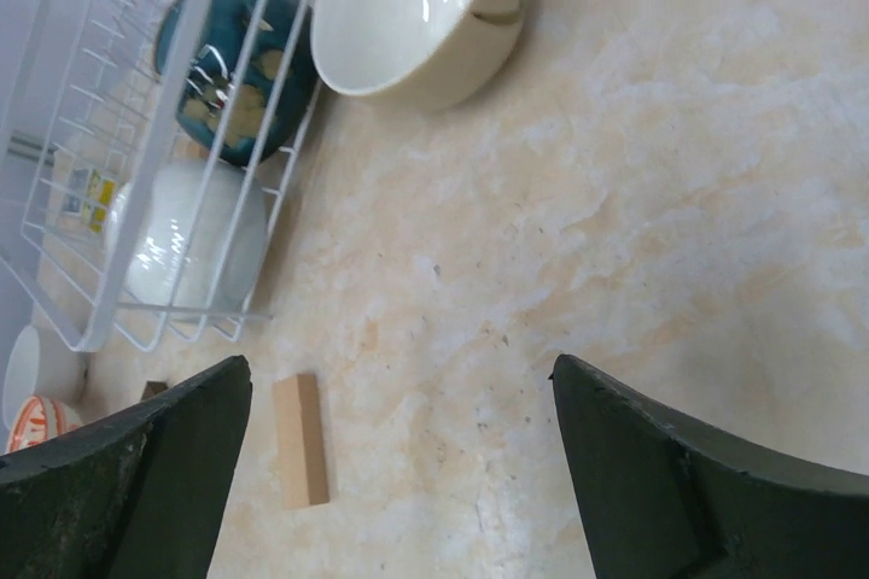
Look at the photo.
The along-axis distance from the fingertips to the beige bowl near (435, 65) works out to 13.9 cm.
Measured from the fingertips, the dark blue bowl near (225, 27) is 26.1 cm away.
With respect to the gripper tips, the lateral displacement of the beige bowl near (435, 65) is 1.3 cm to the right.
